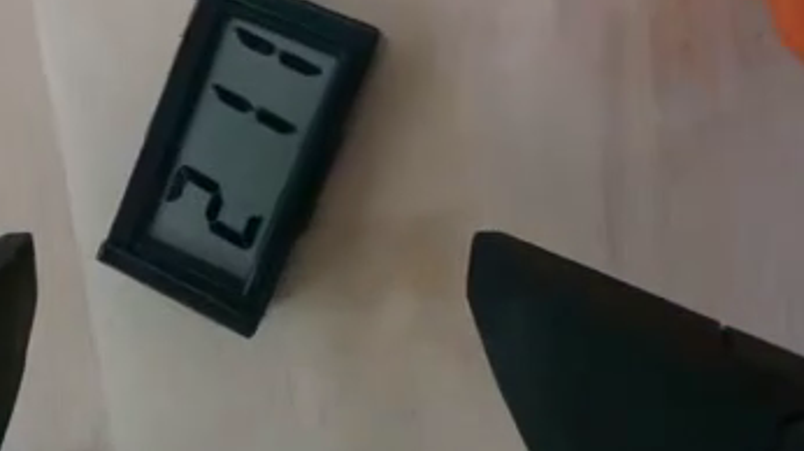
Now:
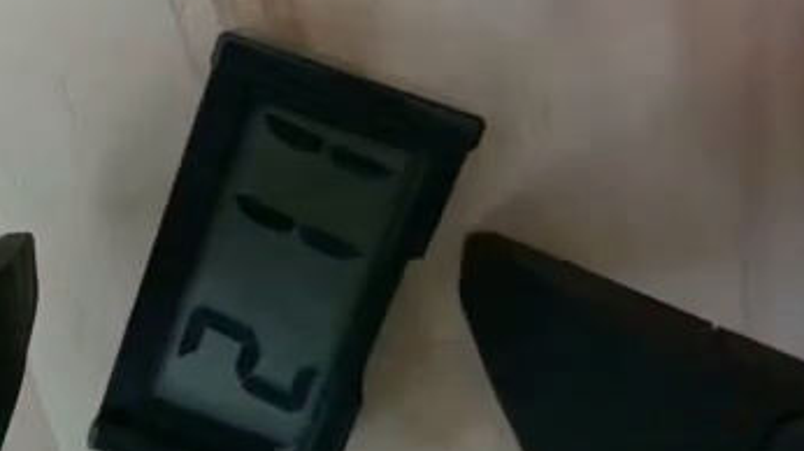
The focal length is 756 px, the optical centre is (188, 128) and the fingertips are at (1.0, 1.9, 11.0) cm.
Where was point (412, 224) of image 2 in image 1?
[332, 108]
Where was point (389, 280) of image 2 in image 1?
[320, 155]
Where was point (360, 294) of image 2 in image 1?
[295, 161]
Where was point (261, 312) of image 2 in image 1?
[225, 172]
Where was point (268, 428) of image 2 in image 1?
[226, 262]
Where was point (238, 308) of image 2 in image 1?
[210, 167]
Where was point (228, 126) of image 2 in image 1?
[209, 32]
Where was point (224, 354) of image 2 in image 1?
[198, 202]
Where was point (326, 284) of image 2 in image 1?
[272, 153]
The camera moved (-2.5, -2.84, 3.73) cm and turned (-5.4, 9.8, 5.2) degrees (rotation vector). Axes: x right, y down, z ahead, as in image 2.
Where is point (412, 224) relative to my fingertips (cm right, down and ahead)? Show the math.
Match in image 1: (332, 108)
Lens distortion: small
Without the rotation = (332, 108) rotated by (5.4, -9.8, -5.2) degrees = (196, 30)
Shift in x = 196 − 412 = -216 px
Pixels from centre = 196 − 188 = 8 px
Depth = (focal length × move right − pixels from centre × move ahead) ÷ shift = (756 × (-2.5) − 8 × 3.73) ÷ (-216) = (-1890 − 29.84) ÷ (-216) = -1919.84 ÷ (-216) = 8.9 cm
Right of the camera = (x − centre x) × depth ÷ focal length = (412 − 188) × 8.9 ÷ 756 = 2.6 cm
Down from the camera = (y − centre y) × depth ÷ focal length = (224 − 128) × 8.9 ÷ 756 = 1.1 cm
From the fingertips = (right, down, depth) − fingertips = (2.6, 1.1, 8.9) − (1.0, 1.9, 11.0) = (1.6, -0.8, -2.1) cm
Between the fingers? maybe
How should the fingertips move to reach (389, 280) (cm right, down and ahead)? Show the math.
Match in image 1: (320, 155)
Lens distortion: small
Without the rotation = (320, 155) rotated by (5.4, -9.8, -5.2) degrees = (188, 78)
Shift in y = 78 − 280 = -202 px
Pixels from centre = 78 − 128 = -50 px
Depth = (focal length × move down − pixels from centre × move ahead) ÷ shift = (756 × (-2.84) − (-50) × 3.73) ÷ (-202) = (-2147.04 − (-186.5)) ÷ (-202) = -1960.54 ÷ (-202) = 9.7 cm
Right of the camera = (x − centre x) × depth ÷ focal length = (389 − 188) × 9.7 ÷ 756 = 2.6 cm
Down from the camera = (y − centre y) × depth ÷ focal length = (280 − 128) × 9.7 ÷ 756 = 2.0 cm
From the fingertips = (right, down, depth) − fingertips = (2.6, 2.0, 9.7) − (1.0, 1.9, 11.0) = (1.6, 0.1, -1.3) cm
Between the fingers? yes
